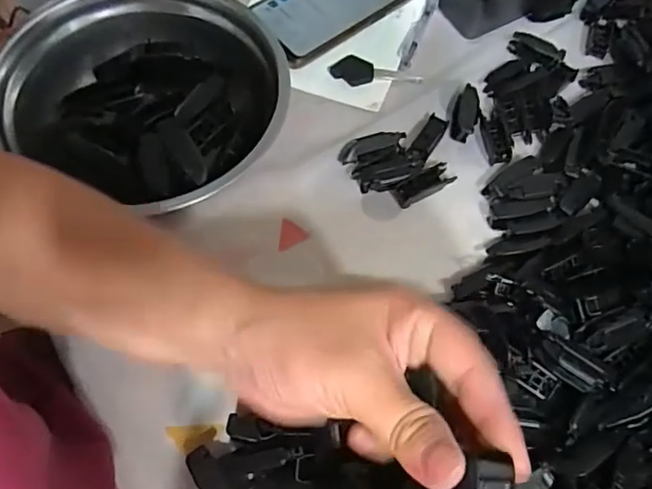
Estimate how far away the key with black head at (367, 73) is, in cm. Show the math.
Edge pixels: (341, 58), (418, 84)
Physical span ≈ 6.8 cm
Span in pixels = sqrt((418 - 341)^2 + (84 - 58)^2) = 81 px
Focal length ≈ 530 px
Distance = focal length * physical span / span in pixels = 530 * 6.8 / 81 = 44.5 cm
